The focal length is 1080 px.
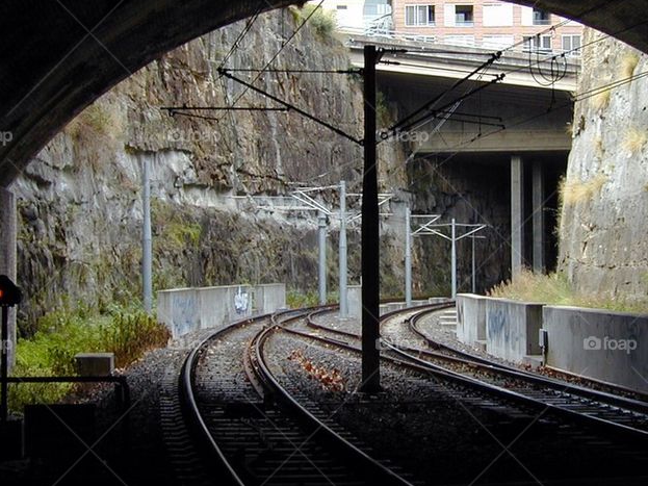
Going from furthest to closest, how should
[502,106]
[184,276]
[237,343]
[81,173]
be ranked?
[502,106] > [184,276] > [81,173] > [237,343]

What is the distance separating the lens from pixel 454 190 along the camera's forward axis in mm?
72804

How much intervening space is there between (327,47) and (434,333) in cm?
3530

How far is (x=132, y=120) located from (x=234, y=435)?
31.2 m

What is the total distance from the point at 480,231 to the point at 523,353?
52744 millimetres

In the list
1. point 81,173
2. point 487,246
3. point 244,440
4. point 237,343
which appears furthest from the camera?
point 487,246

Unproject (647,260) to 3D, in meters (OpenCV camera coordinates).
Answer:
(7.64, 0.42, 25.29)

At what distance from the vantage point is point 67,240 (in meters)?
31.3

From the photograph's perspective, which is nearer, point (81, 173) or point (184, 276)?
point (81, 173)

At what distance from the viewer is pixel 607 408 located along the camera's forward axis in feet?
48.1

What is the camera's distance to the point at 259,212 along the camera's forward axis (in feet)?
183

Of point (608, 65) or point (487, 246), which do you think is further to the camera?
point (487, 246)

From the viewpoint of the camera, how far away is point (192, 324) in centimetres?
3588

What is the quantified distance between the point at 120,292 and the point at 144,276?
7.11 m

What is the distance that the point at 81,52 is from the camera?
49.3 ft

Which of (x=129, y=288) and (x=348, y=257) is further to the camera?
(x=348, y=257)

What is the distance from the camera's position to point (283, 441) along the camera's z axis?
12.4 meters

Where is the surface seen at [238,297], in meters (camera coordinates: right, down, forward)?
(-3.43, 2.17, 44.05)

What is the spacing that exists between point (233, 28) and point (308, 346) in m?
31.1

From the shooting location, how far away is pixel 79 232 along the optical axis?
1335 inches

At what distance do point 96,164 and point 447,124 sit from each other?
107 feet

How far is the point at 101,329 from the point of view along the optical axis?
84.5 ft

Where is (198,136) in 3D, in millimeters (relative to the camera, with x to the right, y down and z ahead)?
(-5692, -4808, 49283)
